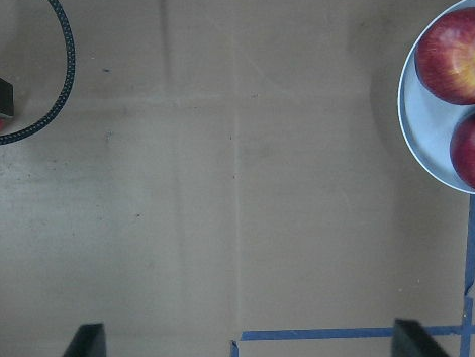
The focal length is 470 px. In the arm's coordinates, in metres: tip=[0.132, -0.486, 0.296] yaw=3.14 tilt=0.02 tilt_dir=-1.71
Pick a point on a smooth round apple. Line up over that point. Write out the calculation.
Smooth round apple: pixel (470, 52)
Where the gripper would land: (225, 200)
Offset right in the picture ≈ 0.192 m
Offset up in the picture ≈ 0.123 m
Picture right, in the arm's axes = (cos(yaw), sin(yaw)) = (cos(3.14), sin(3.14)) = (-1.000, 0.002)
Picture up, in the arm's axes = (-sin(yaw), cos(yaw)) = (-0.002, -1.000)
Move = offset right × picture right + offset up × picture up = 0.192 × (-1.000, 0.002) + 0.123 × (-0.002, -1.000) = (-0.192, -0.123) m
Target = tip + move = (0.132, -0.486) + (-0.192, -0.123) = (-0.060, -0.609) m
Length of the move = √((-0.192)² + (-0.123)²) = 0.228 m
Lined up before moving (within 0.02 m)? 0.228 ≥ 0.02, so no
